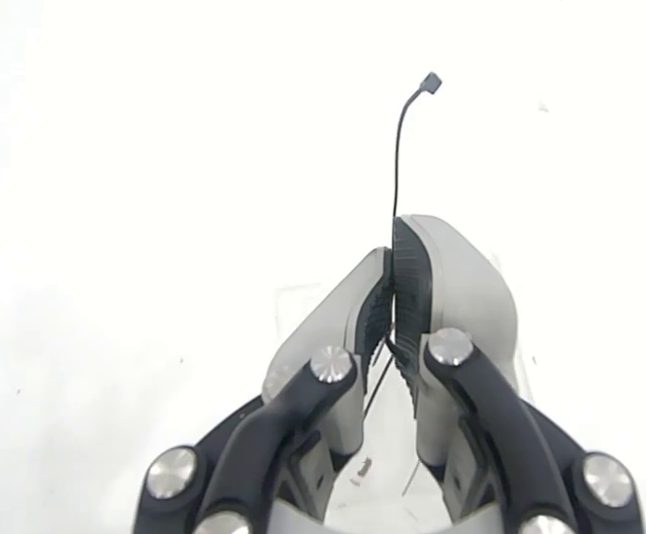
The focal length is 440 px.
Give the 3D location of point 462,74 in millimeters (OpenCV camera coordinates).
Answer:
(83, -114, 238)

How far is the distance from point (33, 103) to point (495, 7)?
0.957ft

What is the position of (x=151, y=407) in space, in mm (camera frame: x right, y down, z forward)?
(-77, 65, 221)

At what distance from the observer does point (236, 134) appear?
257 millimetres

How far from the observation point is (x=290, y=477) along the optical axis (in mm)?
74

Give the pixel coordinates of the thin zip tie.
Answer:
(432,83)

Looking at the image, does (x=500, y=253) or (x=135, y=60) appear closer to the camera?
(x=500, y=253)

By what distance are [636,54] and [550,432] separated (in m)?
0.26

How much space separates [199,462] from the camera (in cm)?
7.6

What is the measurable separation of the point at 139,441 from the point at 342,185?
155 millimetres

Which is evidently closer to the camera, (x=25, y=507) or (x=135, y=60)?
(x=25, y=507)

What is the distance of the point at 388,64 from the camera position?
0.25m

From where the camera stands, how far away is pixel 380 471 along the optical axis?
191mm

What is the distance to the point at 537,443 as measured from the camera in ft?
0.21

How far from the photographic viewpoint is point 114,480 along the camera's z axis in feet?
0.71

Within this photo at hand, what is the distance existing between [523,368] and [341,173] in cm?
13.5

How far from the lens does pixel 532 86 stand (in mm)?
227

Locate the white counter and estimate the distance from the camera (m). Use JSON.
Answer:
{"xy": [23, 55], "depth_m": 0.305}

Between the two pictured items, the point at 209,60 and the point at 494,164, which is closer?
the point at 494,164
